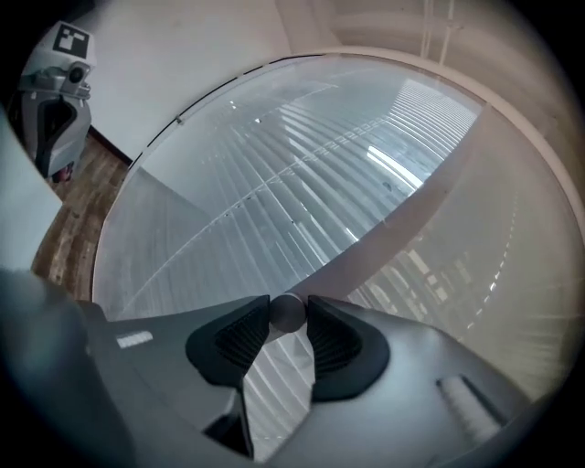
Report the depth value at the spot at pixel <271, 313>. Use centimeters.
~10 cm
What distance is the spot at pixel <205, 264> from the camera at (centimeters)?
~19 cm
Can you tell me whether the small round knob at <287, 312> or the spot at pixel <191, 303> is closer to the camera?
the small round knob at <287, 312>
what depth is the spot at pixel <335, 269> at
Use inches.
~5 in
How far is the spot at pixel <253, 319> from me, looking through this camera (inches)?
~3 in
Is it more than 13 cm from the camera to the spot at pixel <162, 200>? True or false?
true
